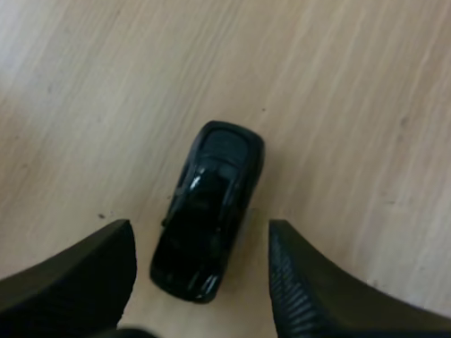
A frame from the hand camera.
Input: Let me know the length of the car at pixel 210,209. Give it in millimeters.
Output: 67 millimeters
